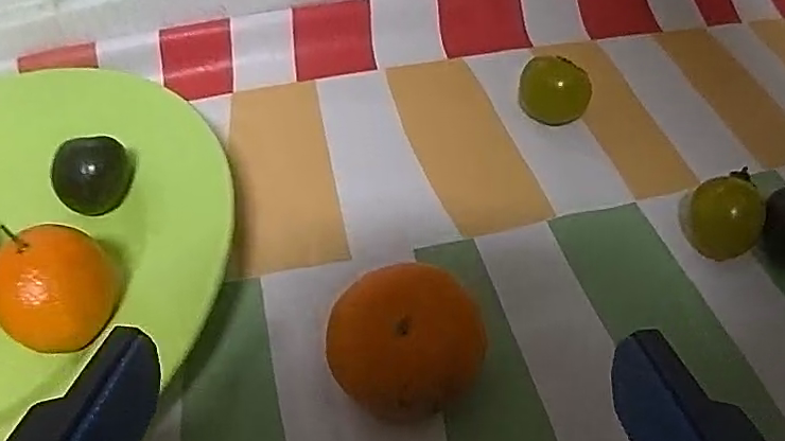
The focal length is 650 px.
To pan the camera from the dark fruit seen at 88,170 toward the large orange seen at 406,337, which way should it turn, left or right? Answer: right
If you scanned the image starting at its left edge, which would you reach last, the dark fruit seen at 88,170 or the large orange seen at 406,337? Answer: the large orange
